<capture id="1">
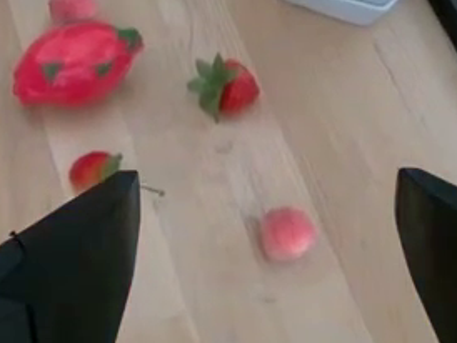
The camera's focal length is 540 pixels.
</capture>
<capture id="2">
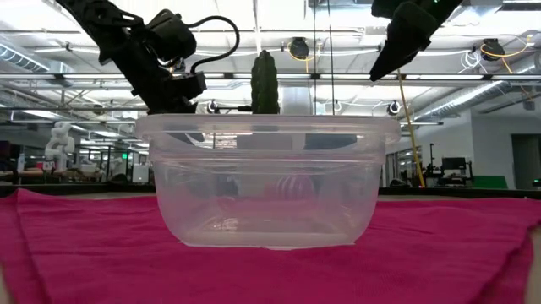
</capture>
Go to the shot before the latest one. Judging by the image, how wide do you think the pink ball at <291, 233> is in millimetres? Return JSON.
{"answer_mm": 30}
